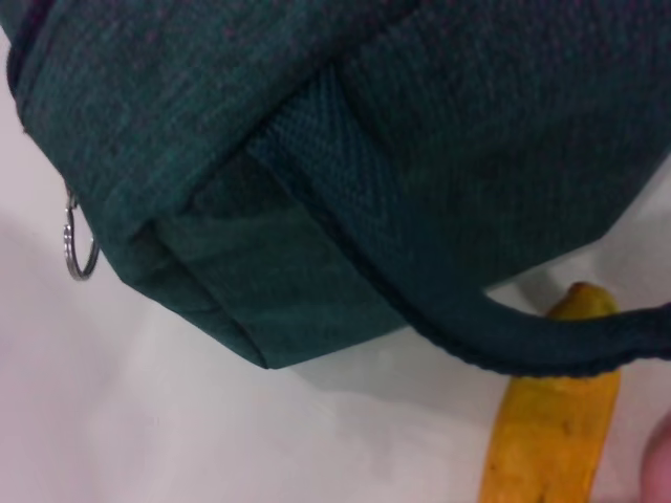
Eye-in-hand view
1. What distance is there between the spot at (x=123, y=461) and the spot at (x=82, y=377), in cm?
5.1
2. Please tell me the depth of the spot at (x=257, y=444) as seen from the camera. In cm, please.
28.7
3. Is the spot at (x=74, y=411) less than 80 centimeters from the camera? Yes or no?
Yes
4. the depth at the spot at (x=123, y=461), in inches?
12.0
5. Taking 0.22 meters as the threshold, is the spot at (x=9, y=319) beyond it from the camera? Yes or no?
Yes
